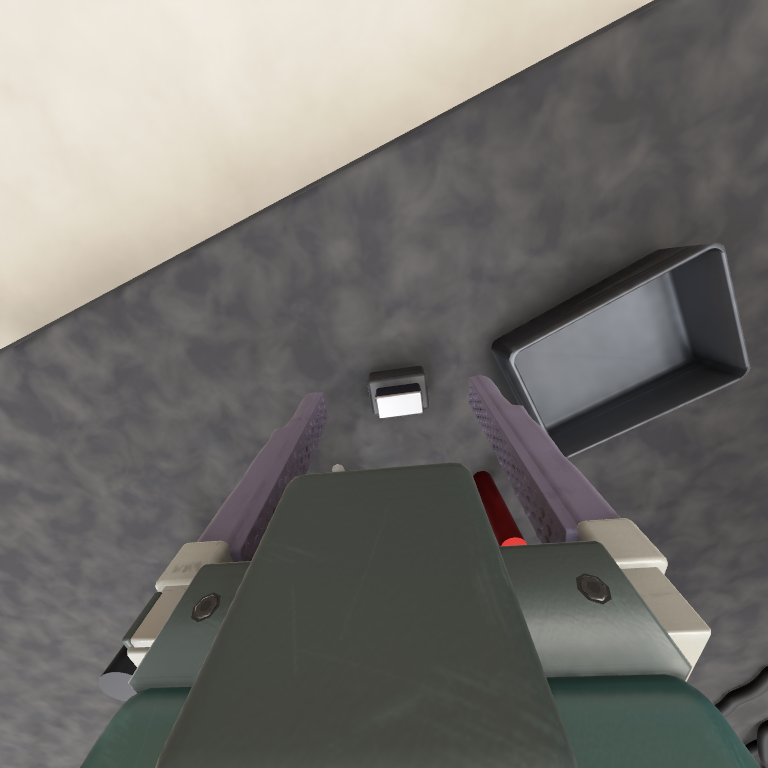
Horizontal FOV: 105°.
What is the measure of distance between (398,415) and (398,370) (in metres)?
0.056

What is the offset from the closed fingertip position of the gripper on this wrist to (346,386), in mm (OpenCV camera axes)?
(-49, -5, 162)

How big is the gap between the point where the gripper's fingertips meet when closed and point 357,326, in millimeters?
159

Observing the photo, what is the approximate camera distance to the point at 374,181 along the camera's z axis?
265 mm

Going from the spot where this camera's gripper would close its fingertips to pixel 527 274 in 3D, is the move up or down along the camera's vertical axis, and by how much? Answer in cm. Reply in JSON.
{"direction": "up", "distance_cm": 11.5}

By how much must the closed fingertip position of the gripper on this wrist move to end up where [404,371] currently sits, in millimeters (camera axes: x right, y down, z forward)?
(14, -21, 137)

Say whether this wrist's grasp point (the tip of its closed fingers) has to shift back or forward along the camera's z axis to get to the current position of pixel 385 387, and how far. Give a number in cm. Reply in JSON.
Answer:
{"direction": "forward", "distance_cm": 12.3}

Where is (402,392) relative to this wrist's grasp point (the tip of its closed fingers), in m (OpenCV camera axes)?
(0.010, 0.000, 0.104)

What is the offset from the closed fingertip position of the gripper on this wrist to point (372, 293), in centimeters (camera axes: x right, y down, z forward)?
(-1.9, -9.9, 12.8)

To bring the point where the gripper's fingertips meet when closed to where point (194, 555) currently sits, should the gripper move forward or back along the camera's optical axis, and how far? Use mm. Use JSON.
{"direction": "back", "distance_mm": 95}

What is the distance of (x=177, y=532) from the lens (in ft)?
1.327

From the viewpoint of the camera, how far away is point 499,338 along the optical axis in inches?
11.88

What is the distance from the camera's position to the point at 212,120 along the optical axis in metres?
0.861

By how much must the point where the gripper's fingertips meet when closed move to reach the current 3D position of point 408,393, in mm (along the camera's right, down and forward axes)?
(15, 1, 102)

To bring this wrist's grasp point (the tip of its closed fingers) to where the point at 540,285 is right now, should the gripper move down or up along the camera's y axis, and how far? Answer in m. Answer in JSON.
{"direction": "up", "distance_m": 0.105}

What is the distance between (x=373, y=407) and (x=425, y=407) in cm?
5.3

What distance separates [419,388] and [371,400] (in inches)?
2.13

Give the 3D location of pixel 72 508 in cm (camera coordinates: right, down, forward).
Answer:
(-41.6, 16.6, 39.3)

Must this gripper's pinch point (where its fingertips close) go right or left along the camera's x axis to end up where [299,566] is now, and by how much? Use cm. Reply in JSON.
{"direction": "left", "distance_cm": 1.7}

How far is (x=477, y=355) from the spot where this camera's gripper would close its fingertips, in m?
0.179
